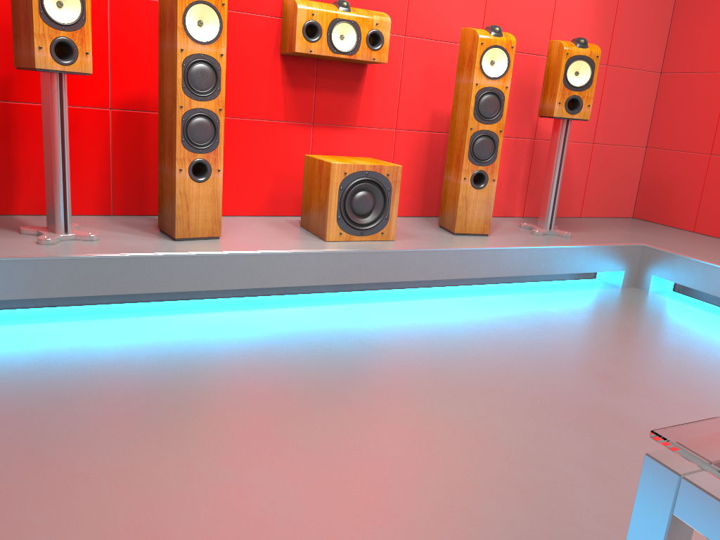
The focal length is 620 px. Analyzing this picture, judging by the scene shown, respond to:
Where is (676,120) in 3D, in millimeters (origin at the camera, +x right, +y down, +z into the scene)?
(2107, -996, 4157)

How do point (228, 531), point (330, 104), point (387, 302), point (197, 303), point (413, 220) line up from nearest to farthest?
1. point (228, 531)
2. point (197, 303)
3. point (387, 302)
4. point (330, 104)
5. point (413, 220)

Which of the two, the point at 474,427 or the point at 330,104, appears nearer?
the point at 474,427

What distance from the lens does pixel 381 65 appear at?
339cm

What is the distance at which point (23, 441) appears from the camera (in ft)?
5.00

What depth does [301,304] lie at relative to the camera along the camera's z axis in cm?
274

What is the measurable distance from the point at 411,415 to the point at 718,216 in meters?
3.05

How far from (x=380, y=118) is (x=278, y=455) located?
2331mm

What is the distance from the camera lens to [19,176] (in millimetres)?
2802

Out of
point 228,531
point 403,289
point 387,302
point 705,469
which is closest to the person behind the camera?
point 705,469

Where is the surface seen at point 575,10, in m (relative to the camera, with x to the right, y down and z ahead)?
(1.32, -1.59, 3.82)

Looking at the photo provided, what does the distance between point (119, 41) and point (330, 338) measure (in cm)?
169

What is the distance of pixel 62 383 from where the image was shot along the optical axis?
1834 mm

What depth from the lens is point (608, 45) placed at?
3998 mm

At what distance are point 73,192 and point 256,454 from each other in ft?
6.30

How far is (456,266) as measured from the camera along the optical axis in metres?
2.97

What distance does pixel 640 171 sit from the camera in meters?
4.41

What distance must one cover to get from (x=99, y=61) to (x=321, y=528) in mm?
2383

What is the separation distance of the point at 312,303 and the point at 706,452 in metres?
2.45

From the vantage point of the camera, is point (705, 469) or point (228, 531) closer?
point (705, 469)

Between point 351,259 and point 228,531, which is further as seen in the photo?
point 351,259

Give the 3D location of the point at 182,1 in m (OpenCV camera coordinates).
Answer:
(-0.68, -1.02, 2.38)

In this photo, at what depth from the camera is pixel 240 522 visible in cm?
130
